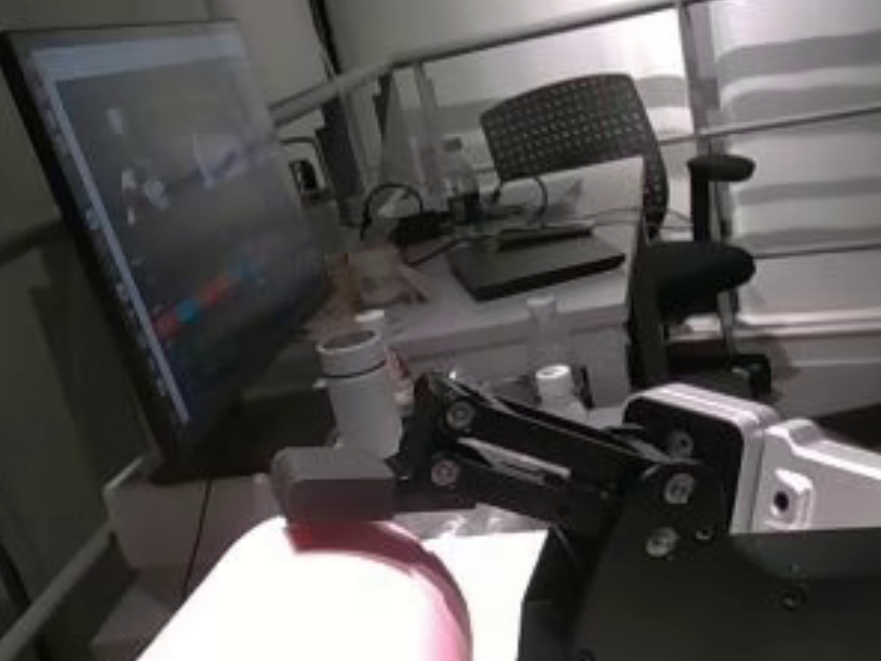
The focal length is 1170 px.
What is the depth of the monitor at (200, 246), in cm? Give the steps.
Physical size ~ 36.4 cm
Endpoints: (112, 32), (255, 379)
Apparent size = sqrt((255 - 112)**2 + (379 - 32)**2) = 375 px
Depth = focal length * physical size / apparent size = 1170 * 36.4 / 375 = 113.6 cm
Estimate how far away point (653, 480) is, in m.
0.206
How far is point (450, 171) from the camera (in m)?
2.868
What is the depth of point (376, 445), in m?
1.160
